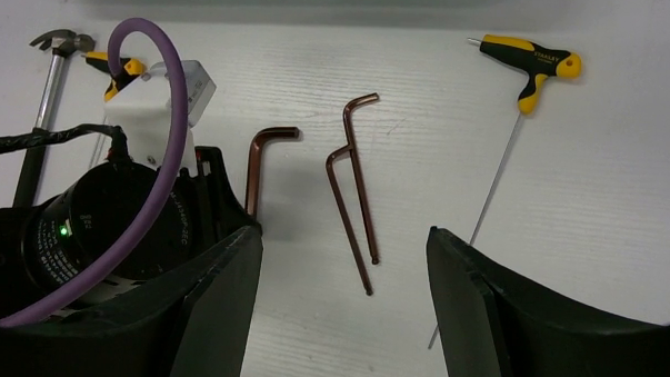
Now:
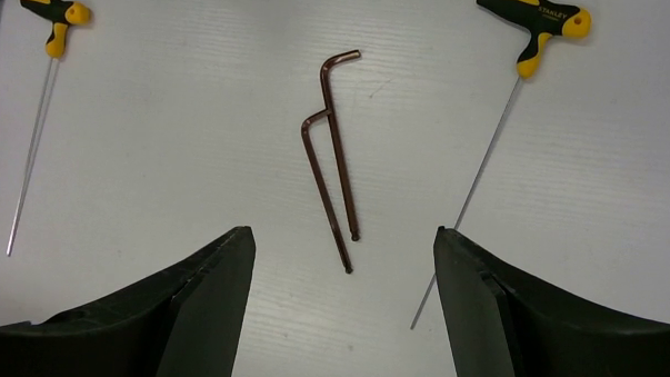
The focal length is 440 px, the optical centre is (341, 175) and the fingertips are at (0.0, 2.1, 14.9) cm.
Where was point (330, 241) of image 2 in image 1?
[352, 266]
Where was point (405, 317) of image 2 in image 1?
[422, 337]
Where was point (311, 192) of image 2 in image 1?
[334, 221]
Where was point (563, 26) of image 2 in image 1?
[557, 67]
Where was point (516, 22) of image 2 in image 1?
[515, 66]
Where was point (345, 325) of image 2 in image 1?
[365, 346]
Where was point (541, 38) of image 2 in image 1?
[538, 79]
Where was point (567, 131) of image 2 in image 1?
[566, 160]
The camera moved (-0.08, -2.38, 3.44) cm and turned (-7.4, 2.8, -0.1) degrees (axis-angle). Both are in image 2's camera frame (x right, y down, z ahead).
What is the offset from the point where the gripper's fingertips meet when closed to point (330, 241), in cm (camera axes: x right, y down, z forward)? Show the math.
Same point in image 1: (352, 266)
Lens distortion: small
With the camera's turn undone = (352, 266) rotated by (7.4, -2.8, 0.1) degrees = (330, 208)
Disparity in y = 208 − 241 = -33 px
Pixels from centre = 208 − 175 = 33 px
Depth = (focal length × move down − pixels from centre × move ahead) / disparity = (440 × (-2.38) − 33 × 3.44) / (-33) = (-1047.2 − 113.52) / (-33) = -1160.72 / (-33) = 35.2 cm
Right of the camera = (x − centre x) × depth / focal length = (330 − 341) × 35.2 / 440 = -0.9 cm
Down from the camera = (y − centre y) × depth / focal length = (241 − 175) × 35.2 / 440 = 5.3 cm
From the fingertips = (right, down, depth) − fingertips = (-0.9, 5.3, 35.2) − (0.0, 2.1, 14.9) = (-0.9, 3.2, 20.3) cm
Would closing now pinch that exact spot? no
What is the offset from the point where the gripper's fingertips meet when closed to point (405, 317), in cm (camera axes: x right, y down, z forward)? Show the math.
Same point in image 1: (422, 337)
Lens distortion: small
With the camera's turn undone = (422, 337) rotated by (7.4, -2.8, 0.1) degrees = (397, 274)
Disparity in y = 274 − 317 = -43 px
Pixels from centre = 274 − 175 = 99 px
Depth = (focal length × move down − pixels from centre × move ahead) / disparity = (440 × (-2.38) − 99 × 3.44) / (-43) = (-1047.2 − 340.56) / (-43) = -1387.76 / (-43) = 32.3 cm
Right of the camera = (x − centre x) × depth / focal length = (405 − 341) × 32.3 / 440 = 4.7 cm
Down from the camera = (y − centre y) × depth / focal length = (317 − 175) × 32.3 / 440 = 10.4 cm
From the fingertips = (right, down, depth) − fingertips = (4.7, 10.4, 32.3) − (0.0, 2.1, 14.9) = (4.7, 8.3, 17.4) cm
Would closing now pinch that exact spot? no
